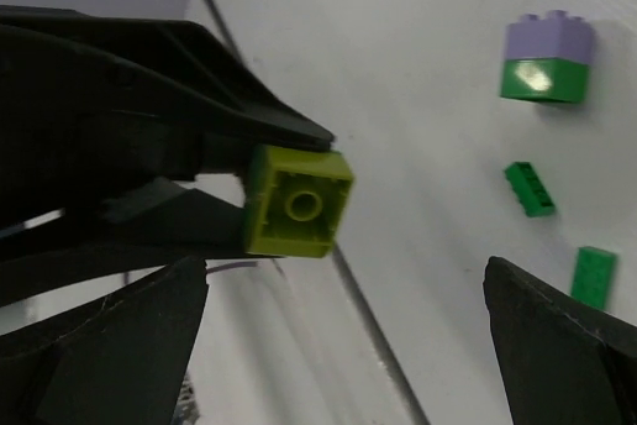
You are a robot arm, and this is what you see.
Starting your eye at the green brick seen at <298, 189> in the image and moving it to the green two-by-two lego seen at <533, 198>, does your gaze move right or left? Format: JSON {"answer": "right"}
In a left-to-right scan of the image, is the green two-by-two lego seen at <533, 198> met before or after the midpoint? Format: JSON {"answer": "after"}
By the rule that equal-sized things look smaller with distance, which of two equal-sized objects at these positions would seem largest, the green brick seen at <298, 189> or the green two-by-two lego seen at <533, 198>? Format: JSON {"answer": "the green brick"}
Does the green two-by-two lego seen at <533, 198> fall short of being as close to the camera as the green brick seen at <298, 189>? Format: JSON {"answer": "yes"}
